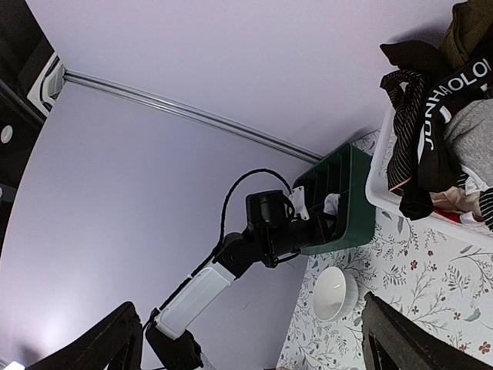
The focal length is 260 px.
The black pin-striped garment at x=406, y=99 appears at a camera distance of 11.9 inches.
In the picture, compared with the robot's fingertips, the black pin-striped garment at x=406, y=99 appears higher.
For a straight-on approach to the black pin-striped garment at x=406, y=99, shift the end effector 8.5 inches to the right and 2.4 inches up.
